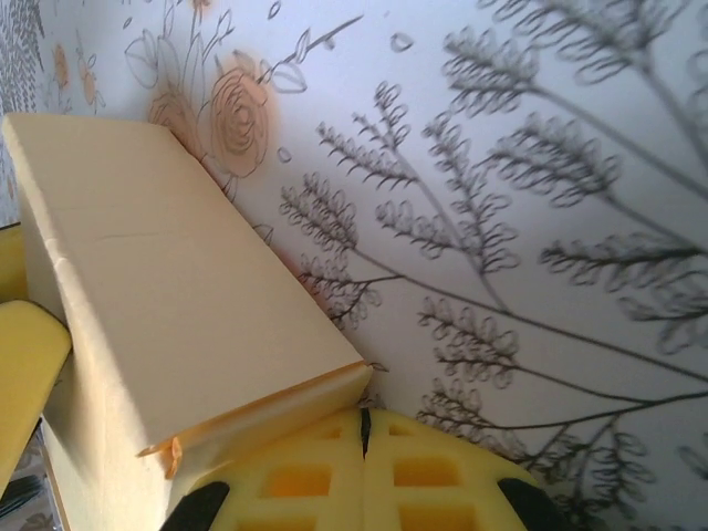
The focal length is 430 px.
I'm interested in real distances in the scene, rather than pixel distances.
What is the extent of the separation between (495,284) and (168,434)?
0.054 m

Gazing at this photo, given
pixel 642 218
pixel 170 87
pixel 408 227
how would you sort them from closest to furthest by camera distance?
pixel 642 218 → pixel 408 227 → pixel 170 87

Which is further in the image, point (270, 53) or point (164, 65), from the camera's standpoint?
point (164, 65)

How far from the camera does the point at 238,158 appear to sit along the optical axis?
0.111m

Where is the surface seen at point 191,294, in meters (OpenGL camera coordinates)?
(-0.032, -0.006, -0.083)

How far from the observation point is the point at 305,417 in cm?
8.0

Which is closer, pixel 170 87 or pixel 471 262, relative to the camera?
pixel 471 262

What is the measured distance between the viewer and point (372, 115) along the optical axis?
3.06 inches

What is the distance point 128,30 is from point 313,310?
0.120 metres

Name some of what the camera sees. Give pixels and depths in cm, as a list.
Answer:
- box (178, 288): 8.4 cm

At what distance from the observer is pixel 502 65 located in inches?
2.36

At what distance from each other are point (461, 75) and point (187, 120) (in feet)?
0.297

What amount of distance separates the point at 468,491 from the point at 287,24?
0.300ft

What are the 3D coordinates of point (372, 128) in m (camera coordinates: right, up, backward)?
(0.003, 0.025, -0.078)

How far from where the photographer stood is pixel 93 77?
173 mm

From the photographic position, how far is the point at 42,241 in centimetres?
8.5

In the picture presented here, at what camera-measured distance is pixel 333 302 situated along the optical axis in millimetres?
95

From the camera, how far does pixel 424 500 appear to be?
0.191 ft
